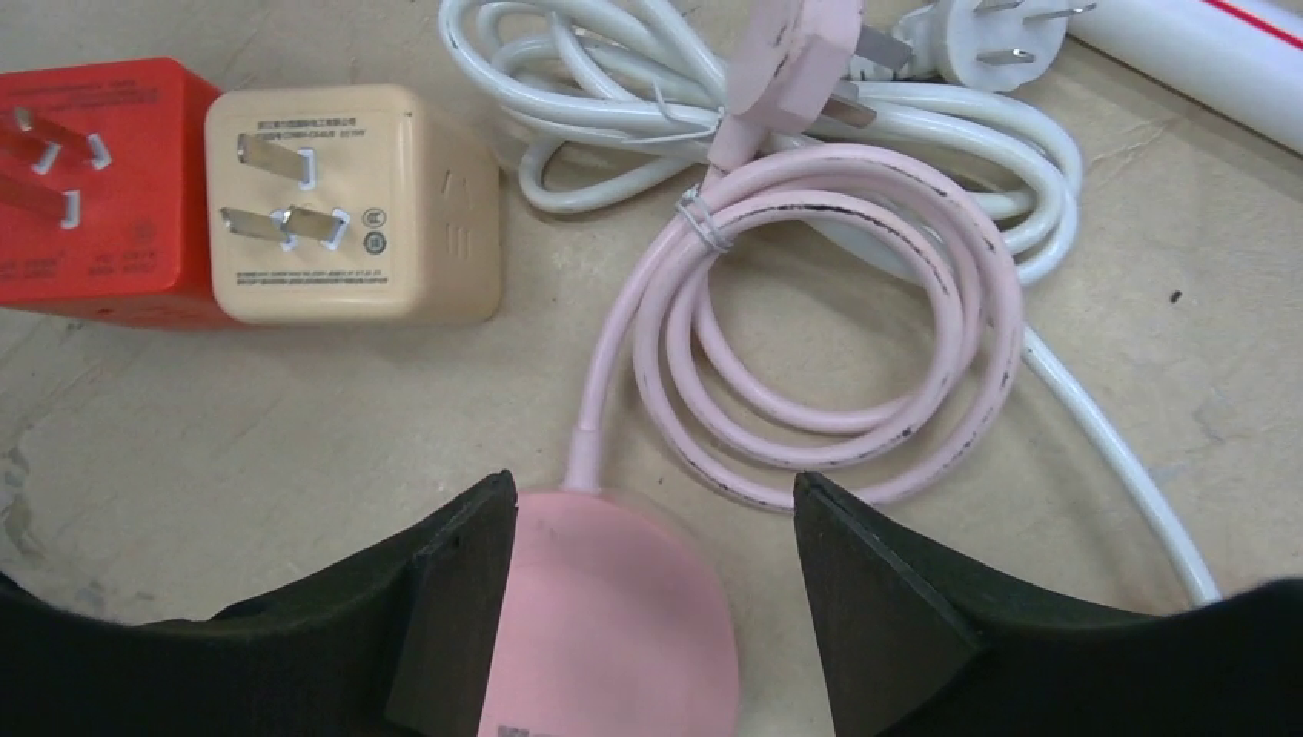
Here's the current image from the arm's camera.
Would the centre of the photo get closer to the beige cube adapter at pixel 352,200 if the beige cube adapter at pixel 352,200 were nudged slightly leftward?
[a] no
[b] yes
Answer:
[a]
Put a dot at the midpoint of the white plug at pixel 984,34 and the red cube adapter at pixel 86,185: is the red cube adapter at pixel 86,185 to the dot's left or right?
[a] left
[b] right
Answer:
[a]
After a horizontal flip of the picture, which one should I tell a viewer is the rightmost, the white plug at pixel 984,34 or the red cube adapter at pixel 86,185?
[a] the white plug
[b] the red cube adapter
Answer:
[b]
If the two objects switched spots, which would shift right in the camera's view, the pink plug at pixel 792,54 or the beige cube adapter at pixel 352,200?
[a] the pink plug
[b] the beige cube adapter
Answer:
[b]
